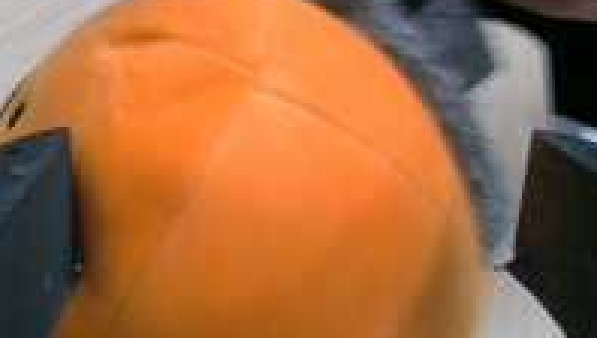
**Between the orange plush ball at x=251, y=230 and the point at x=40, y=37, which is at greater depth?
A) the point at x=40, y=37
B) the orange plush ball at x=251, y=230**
A) the point at x=40, y=37

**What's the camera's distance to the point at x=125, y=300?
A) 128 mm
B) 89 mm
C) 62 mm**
B) 89 mm

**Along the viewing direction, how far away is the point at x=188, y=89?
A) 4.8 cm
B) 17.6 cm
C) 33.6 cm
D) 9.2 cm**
D) 9.2 cm

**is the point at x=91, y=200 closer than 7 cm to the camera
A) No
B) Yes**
A) No

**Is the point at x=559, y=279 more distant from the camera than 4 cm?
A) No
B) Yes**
B) Yes

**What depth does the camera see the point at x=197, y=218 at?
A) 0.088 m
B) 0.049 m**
A) 0.088 m

